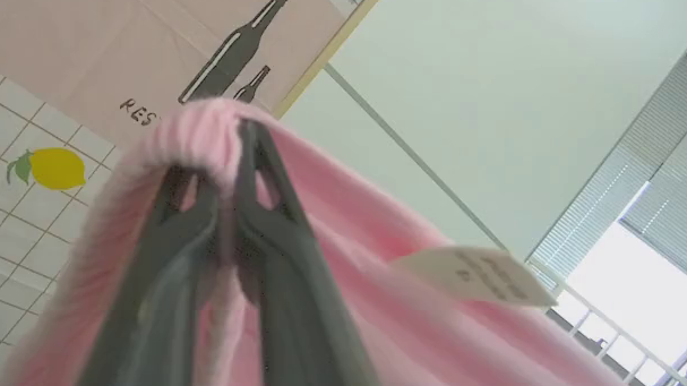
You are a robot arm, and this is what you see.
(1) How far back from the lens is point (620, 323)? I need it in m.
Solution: 3.683m.
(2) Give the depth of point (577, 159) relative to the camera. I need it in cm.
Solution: 141.8cm.
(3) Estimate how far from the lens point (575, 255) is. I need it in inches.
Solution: 144.9in.
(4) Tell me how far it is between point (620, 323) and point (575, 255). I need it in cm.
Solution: 42.9cm.
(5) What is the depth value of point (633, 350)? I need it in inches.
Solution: 144.1in.
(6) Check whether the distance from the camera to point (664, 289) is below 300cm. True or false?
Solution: False.
